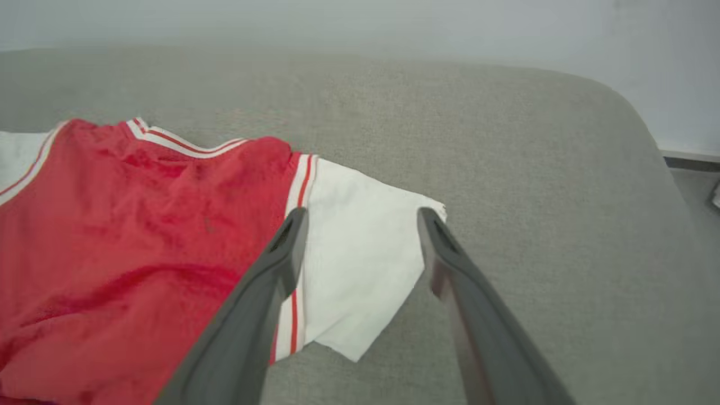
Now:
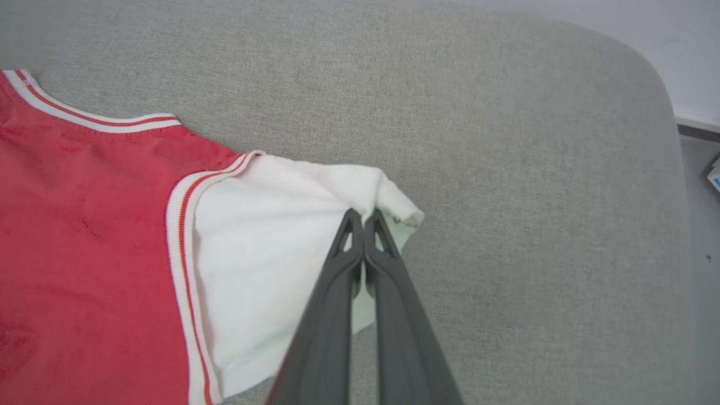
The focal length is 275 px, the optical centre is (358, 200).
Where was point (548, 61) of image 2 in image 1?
[528, 90]
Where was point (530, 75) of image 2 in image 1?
[516, 99]
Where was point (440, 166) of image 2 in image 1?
[458, 160]
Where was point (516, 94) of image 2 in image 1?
[508, 111]
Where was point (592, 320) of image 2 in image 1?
[616, 276]
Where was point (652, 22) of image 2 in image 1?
[612, 70]
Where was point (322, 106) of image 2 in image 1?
[361, 124]
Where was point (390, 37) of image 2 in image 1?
[406, 82]
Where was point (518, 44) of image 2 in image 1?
[503, 81]
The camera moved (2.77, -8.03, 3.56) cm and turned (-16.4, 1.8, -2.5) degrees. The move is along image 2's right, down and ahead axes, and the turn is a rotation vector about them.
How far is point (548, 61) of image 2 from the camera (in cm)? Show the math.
In image 1: (528, 90)
Lens distortion: small
Corrected for the turn = (528, 90) rotated by (16.4, -1.8, 2.5) degrees = (551, -3)
Parallax in y = -3 − 61 = -64 px
Pixels from centre = -3 − 200 = -203 px
Depth = (focal length × move down − pixels from centre × move ahead) ÷ parallax = (275 × (-8.03) − (-203) × 3.56) ÷ (-64) = (-2208.25 − (-722.68)) ÷ (-64) = -1485.57 ÷ (-64) = 23.2 cm
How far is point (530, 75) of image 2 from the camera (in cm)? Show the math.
In image 1: (516, 99)
Lens distortion: small
Corrected for the turn = (516, 99) rotated by (16.4, -1.8, 2.5) degrees = (536, 8)
Parallax in y = 8 − 75 = -67 px
Pixels from centre = 8 − 200 = -192 px
Depth = (focal length × move down − pixels from centre × move ahead) ÷ parallax = (275 × (-8.03) − (-192) × 3.56) ÷ (-67) = (-2208.25 − (-683.52)) ÷ (-67) = -1524.73 ÷ (-67) = 22.8 cm
